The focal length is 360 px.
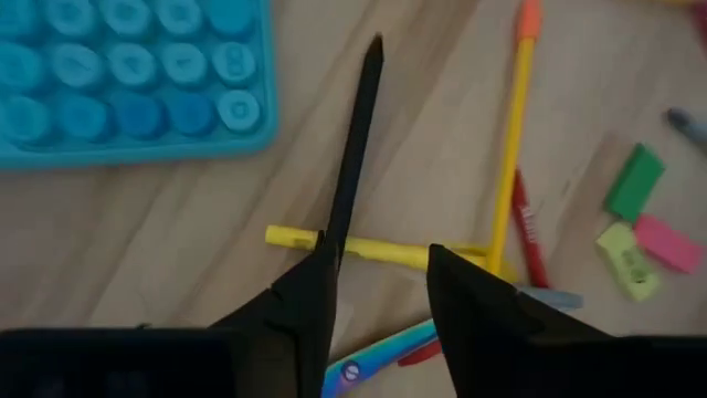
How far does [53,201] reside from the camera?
0.516 ft

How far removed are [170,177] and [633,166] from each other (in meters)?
0.265

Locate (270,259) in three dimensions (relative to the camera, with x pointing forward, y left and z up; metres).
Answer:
(0.179, 0.043, -0.028)

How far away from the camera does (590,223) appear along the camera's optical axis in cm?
21.8

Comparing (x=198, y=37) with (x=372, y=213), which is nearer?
(x=198, y=37)

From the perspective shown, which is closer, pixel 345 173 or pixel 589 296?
pixel 345 173

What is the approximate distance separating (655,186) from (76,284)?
331 mm

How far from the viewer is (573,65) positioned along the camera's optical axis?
0.212 m

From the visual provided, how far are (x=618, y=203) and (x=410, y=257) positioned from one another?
0.455 ft

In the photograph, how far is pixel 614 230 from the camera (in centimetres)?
21.9

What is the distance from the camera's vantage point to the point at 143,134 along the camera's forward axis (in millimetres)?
141

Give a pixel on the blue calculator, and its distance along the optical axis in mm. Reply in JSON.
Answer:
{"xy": [132, 76], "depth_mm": 138}

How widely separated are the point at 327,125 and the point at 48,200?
130 millimetres

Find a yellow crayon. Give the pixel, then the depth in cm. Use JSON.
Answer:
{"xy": [380, 253], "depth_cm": 18.6}

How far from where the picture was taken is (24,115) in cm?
13.3

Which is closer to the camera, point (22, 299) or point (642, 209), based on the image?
point (22, 299)

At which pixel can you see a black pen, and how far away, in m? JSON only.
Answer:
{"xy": [356, 155], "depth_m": 0.176}

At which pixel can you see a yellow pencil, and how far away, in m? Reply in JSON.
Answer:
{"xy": [510, 132], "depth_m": 0.192}

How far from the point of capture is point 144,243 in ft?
0.545

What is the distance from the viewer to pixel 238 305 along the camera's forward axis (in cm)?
17.6

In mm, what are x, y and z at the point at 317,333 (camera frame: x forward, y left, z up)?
(75, 8, -27)
